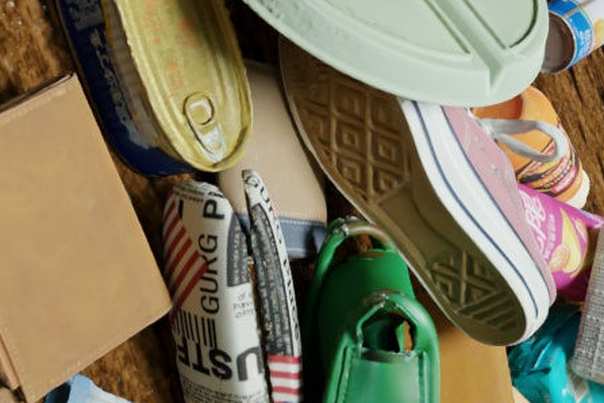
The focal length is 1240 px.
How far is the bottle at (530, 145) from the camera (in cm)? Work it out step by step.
Edge pixels: (508, 99), (580, 208)
True span ≈ 9.9 cm
Span in the image = sqrt((580 - 508)^2 + (208 - 99)^2) = 131 px
Depth = focal length * true span / span in the image = 1240 * 9.9 / 131 = 93.7 cm
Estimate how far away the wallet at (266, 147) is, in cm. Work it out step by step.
Edge pixels: (244, 61), (321, 243)
True span ≈ 11.5 cm
Span in the image = sqrt((321 - 244)^2 + (243 - 61)^2) = 198 px
Depth = focal length * true span / span in the image = 1240 * 11.5 / 198 = 72.0 cm
